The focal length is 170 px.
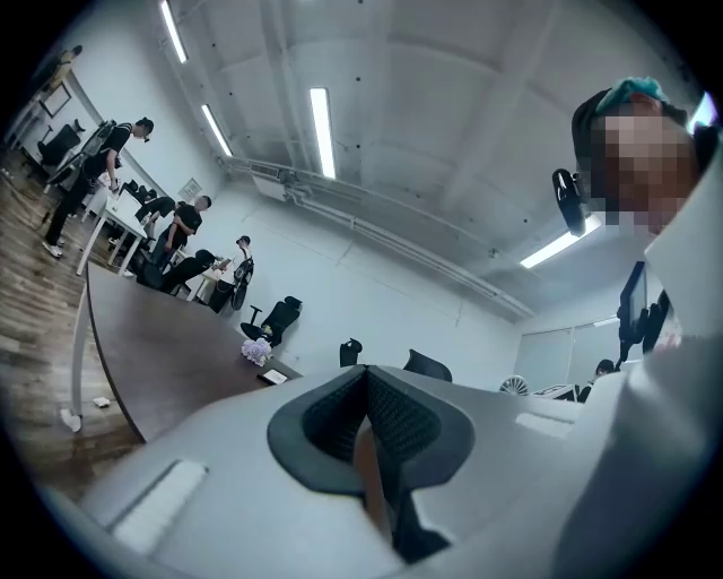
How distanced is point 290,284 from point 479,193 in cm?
359.4

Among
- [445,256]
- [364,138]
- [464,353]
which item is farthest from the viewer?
[445,256]

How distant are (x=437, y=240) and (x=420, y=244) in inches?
15.73

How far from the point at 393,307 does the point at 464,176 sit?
8.007 feet

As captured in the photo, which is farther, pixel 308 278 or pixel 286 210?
pixel 286 210

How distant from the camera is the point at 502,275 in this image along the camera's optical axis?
298.4 centimetres

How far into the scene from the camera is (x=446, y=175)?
2.300 metres

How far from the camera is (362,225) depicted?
286.5cm

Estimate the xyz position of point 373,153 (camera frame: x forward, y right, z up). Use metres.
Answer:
(2.433, 0.164, 2.156)

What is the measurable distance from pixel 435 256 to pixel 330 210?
195.7 centimetres

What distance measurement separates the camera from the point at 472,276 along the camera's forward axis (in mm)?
2545

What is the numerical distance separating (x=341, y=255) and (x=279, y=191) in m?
1.961

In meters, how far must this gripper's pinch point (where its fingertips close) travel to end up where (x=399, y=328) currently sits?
2.879

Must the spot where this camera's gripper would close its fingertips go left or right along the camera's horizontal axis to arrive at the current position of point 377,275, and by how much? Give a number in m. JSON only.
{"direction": "right", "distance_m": 0.259}

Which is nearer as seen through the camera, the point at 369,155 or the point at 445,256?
the point at 369,155

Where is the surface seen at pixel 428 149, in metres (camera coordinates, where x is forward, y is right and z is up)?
(2.065, 0.970, 1.980)

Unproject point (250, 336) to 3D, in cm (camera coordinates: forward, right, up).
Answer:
(206.8, -158.3, -75.2)

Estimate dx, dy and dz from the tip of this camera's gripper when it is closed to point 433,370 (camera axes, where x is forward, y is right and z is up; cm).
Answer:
(75.3, 38.7, -44.4)

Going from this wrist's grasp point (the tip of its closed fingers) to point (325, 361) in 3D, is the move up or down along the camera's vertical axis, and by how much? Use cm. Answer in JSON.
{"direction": "down", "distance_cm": 122.1}

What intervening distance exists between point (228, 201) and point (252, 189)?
723mm

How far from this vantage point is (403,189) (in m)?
2.923

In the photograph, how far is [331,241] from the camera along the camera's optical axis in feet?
10.961

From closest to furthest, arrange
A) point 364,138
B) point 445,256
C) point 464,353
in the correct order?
point 364,138 < point 464,353 < point 445,256

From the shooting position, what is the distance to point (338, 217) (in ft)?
9.697

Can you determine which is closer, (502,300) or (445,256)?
(502,300)

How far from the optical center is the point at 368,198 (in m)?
3.272

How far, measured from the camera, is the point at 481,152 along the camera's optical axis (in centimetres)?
170.1
